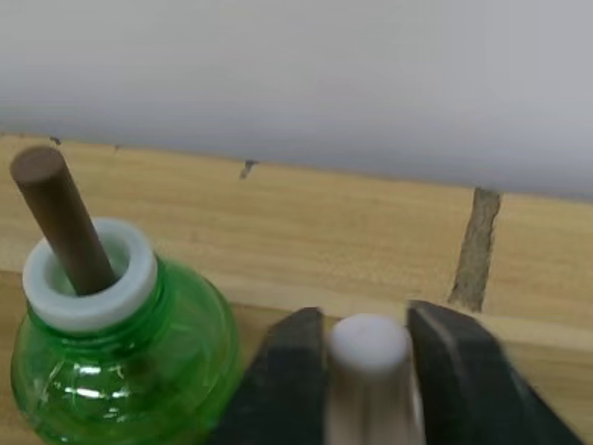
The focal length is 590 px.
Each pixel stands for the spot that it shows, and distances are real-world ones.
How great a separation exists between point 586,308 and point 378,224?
71mm

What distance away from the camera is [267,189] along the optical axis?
0.214m

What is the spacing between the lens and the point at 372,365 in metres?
0.087

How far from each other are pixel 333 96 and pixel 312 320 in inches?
7.06

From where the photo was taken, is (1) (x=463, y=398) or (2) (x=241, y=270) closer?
(1) (x=463, y=398)

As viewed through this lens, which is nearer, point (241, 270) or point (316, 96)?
point (241, 270)

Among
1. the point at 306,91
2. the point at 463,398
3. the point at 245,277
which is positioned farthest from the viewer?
the point at 306,91

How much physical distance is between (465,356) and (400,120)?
0.630 ft

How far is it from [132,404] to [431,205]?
13.0 cm

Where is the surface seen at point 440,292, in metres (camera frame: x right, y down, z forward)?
(0.045, 0.022, 0.180)

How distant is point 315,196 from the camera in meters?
0.211

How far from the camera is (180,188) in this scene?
0.216 meters

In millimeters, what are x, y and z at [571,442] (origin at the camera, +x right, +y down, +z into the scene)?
(32, 26, 66)

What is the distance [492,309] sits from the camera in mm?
175

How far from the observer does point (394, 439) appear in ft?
0.304

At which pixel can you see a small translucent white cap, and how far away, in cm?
(372,432), 9.2 cm

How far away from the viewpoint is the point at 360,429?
0.301 feet

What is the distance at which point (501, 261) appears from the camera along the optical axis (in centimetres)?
18.7
